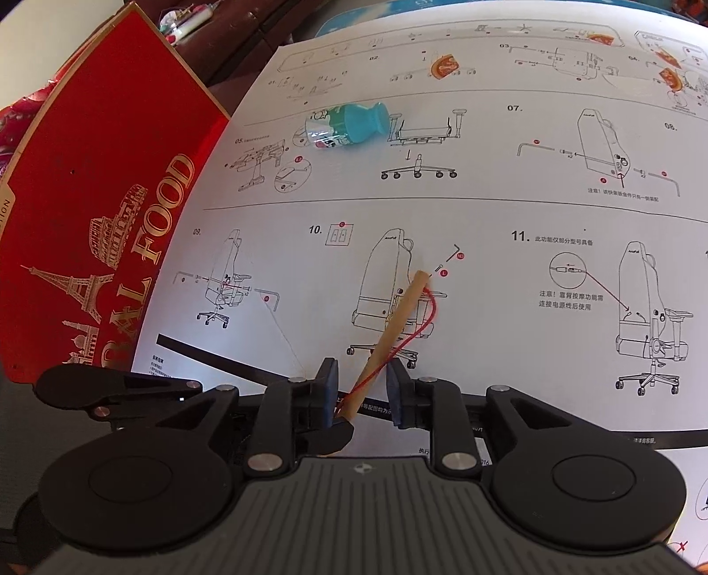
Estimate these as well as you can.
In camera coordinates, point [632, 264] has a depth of 5.5 in.
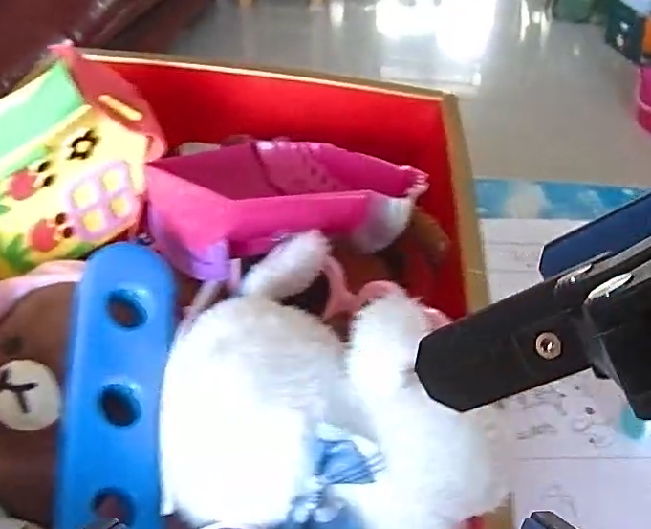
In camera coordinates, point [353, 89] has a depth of 17.6 in.
